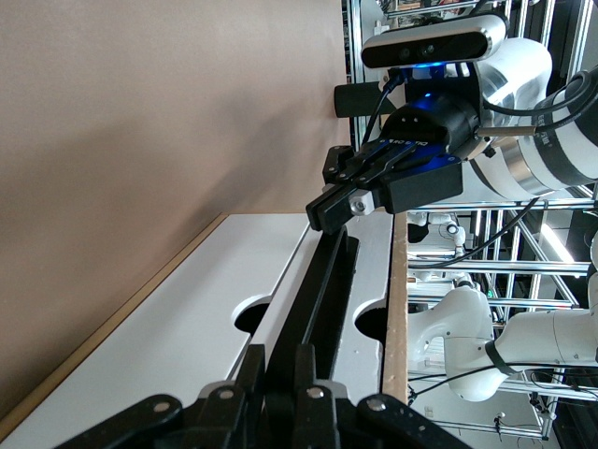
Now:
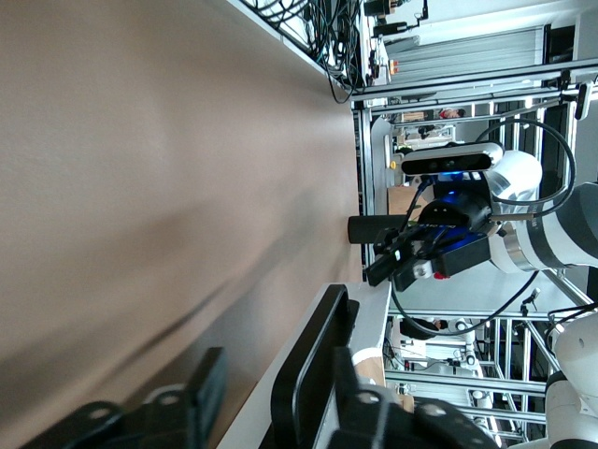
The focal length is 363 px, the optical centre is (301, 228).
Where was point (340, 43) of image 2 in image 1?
out of view
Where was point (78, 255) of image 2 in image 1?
out of view
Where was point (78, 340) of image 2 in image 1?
out of view
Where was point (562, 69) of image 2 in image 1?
out of view
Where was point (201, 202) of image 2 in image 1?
out of view
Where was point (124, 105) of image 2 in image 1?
out of view
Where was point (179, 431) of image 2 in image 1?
on the gripper
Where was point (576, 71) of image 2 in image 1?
out of view
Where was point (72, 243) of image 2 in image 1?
out of view
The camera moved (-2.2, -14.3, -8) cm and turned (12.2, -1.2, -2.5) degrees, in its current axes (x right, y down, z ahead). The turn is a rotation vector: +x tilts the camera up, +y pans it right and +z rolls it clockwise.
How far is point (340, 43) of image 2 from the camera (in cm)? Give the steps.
Same point in image 1: out of view, so can't triangulate
Depth by eye ≈ 118.1 cm
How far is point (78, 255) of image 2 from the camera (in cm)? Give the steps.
Same point in image 1: out of view, so can't triangulate
Depth by eye ≈ 24.3 cm
